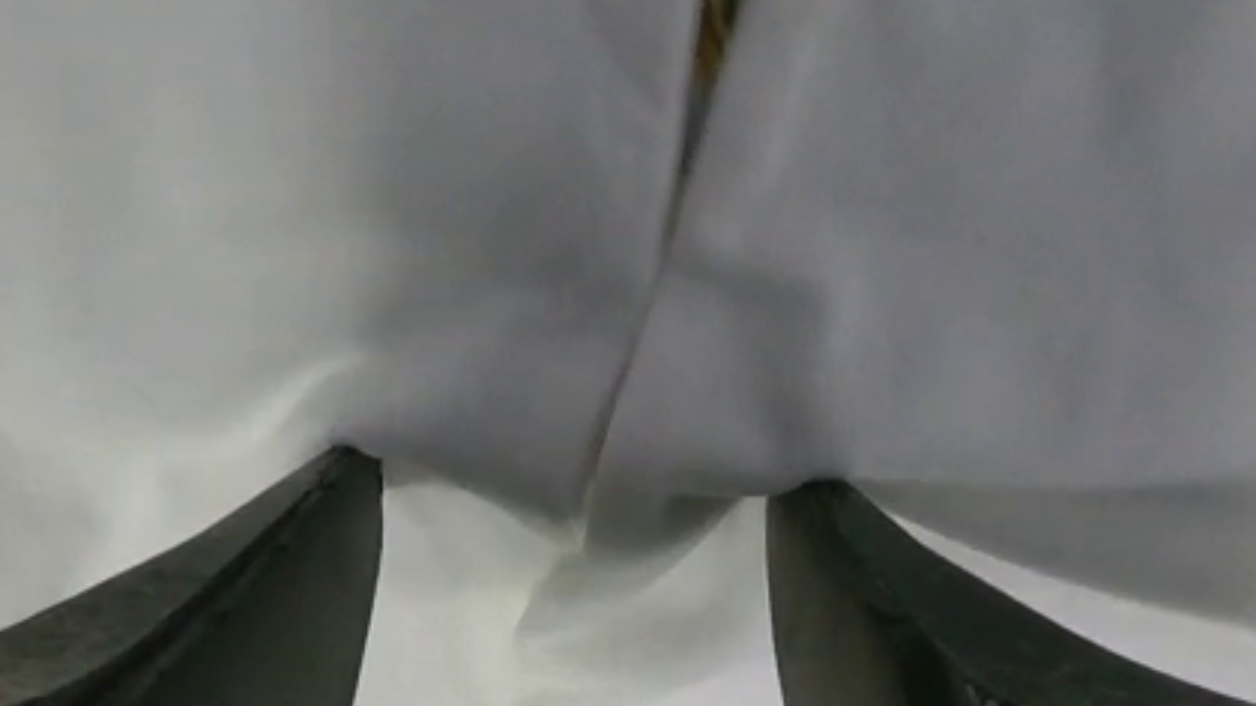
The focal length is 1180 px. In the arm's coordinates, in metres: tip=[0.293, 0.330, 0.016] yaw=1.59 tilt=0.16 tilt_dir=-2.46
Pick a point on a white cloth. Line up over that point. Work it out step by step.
White cloth: at (162, 4)
Going straight down, the gripper lands at: (568, 466)
Offset right in the image ≈ -0.036 m
Offset up in the image ≈ 0.063 m
Image right, in the arm's axes = (cos(yaw), sin(yaw)) = (cos(1.59), sin(1.59)) = (-0.019, 1.000)
Image up, in the arm's axes = (-sin(yaw), cos(yaw)) = (-1.000, -0.019)
Move = offset right × image right + offset up × image up = -0.036 × (-0.019, 1.000) + 0.063 × (-1.000, -0.019) = (-0.062, -0.037) m
Target = tip + move = (0.293, 0.330) + (-0.062, -0.037) = (0.231, 0.293) m
Distance to move = √((-0.062)² + (-0.037)²) = 0.072 m
Already lined up (within 0.02 m)? 0.072 ≥ 0.02, so no
